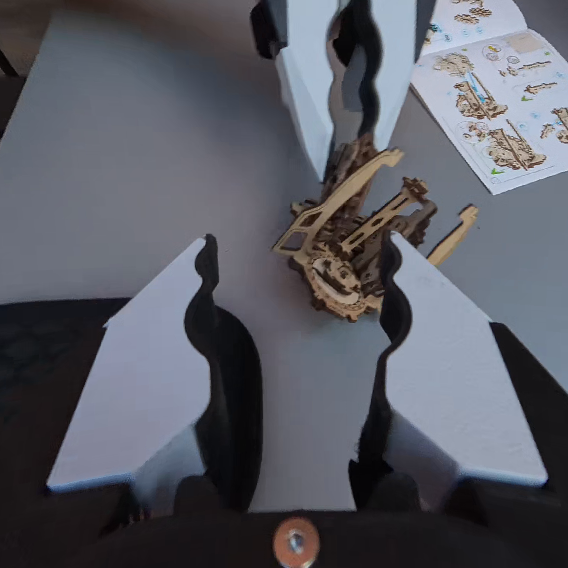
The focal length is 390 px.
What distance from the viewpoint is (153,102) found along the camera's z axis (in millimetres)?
315

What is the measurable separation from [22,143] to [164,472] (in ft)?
1.051

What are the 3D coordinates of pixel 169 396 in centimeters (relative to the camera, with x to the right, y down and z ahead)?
(-2.1, 2.1, 7.7)

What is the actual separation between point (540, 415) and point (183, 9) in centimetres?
44.0

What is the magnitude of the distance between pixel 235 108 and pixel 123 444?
0.294 meters

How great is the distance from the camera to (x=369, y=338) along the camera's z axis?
223mm

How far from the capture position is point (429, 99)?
303 mm

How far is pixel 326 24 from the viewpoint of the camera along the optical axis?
0.179 metres

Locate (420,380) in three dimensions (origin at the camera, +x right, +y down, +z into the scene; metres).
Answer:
(0.027, 0.019, 0.077)

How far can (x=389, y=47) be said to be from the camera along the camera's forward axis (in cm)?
18.8

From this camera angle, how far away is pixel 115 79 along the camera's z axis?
329mm

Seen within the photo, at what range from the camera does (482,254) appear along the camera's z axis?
0.244 metres

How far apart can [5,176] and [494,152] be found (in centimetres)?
35.3

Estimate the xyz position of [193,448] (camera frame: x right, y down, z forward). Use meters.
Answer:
(-0.016, 0.029, 0.072)

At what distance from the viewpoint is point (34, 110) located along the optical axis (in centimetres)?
31.6

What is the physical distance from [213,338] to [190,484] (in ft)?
0.486

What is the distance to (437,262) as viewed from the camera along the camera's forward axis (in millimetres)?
183
